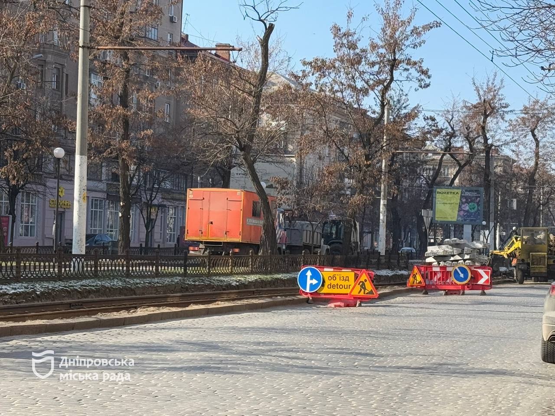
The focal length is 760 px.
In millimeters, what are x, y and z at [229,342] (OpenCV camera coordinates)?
(-746, 2090, 11805)

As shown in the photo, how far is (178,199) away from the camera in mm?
65062

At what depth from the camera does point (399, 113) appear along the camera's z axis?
128ft

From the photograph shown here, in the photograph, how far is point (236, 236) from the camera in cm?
3170

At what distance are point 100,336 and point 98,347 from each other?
4.61 feet

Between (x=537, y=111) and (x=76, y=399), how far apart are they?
51976 mm

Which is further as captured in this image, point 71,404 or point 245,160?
point 245,160

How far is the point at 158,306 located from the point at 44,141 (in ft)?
37.9

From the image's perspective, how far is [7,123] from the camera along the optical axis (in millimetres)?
24828

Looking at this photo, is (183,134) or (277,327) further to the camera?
(183,134)

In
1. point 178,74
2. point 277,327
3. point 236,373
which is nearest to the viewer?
point 236,373

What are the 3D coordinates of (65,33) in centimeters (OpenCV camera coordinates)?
(-691, -569, 2467)

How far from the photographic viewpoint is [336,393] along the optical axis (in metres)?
8.16

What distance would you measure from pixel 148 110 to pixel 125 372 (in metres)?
22.5

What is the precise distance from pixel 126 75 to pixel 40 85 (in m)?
4.92

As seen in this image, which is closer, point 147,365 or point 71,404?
point 71,404

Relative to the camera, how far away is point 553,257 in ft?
134

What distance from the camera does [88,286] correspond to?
1938 cm

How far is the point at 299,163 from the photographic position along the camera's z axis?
1984 inches

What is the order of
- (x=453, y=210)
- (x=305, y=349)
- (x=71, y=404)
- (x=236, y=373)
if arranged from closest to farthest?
(x=71, y=404)
(x=236, y=373)
(x=305, y=349)
(x=453, y=210)

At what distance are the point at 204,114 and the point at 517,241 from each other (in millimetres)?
23040

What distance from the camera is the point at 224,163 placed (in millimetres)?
46312

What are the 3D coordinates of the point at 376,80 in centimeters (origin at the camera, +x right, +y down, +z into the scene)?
(439, -568, 3375)
